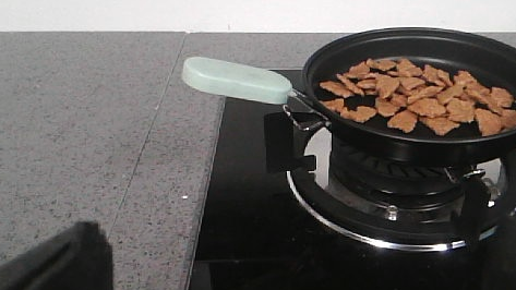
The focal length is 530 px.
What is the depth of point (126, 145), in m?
0.448
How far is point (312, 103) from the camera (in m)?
0.341
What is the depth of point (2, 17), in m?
0.622
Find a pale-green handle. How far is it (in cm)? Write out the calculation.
Pixel: (211, 75)
Endpoints: (182, 70), (290, 90)
Size in the image = sqrt((290 - 182)^2 + (90 - 70)^2) = 110 px
True size ≈ 6.3 cm
Depth = focal length * true size / size in the image = 530 * 6.3 / 110 = 30.4 cm
